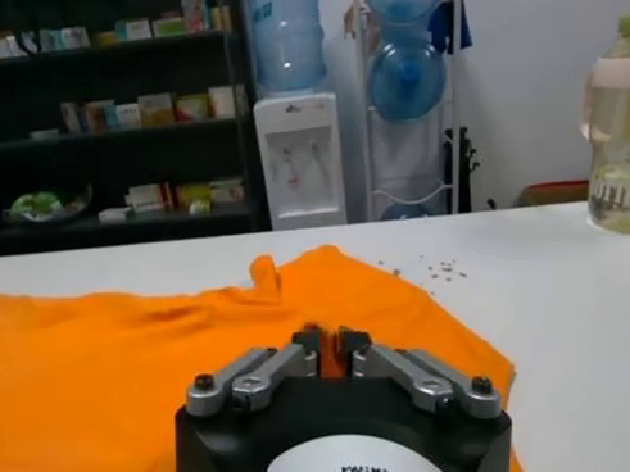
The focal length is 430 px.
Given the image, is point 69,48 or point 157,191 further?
point 157,191

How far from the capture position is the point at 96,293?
1.585 ft

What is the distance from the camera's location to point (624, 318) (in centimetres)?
35.7

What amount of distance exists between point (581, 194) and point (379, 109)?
3.374 feet

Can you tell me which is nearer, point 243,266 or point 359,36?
point 243,266

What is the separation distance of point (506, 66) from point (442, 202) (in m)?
0.62

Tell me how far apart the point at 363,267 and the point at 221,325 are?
17.1 cm

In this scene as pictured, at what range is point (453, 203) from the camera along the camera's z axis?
164.7 centimetres

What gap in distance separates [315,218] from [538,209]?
1.11m

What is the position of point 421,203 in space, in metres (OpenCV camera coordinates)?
(0.430, -0.132, 1.726)

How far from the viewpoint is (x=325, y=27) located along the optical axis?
5.616 feet

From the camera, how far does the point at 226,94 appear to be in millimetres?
1598

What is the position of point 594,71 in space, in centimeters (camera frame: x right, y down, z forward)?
(31.0, -18.2, 47.3)

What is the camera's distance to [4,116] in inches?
74.60

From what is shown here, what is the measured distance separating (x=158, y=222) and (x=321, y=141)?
2.520 feet

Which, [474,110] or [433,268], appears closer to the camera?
[433,268]

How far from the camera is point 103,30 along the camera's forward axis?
173.7 centimetres

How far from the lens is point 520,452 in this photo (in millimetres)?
255

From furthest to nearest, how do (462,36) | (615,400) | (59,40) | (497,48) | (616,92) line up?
(497,48)
(59,40)
(462,36)
(616,92)
(615,400)

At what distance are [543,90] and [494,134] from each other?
251 millimetres

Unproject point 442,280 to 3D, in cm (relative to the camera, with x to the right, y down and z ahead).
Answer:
(13.3, 4.7, 44.8)

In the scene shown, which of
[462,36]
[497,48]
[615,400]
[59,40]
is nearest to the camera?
[615,400]

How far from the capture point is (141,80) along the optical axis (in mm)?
1825
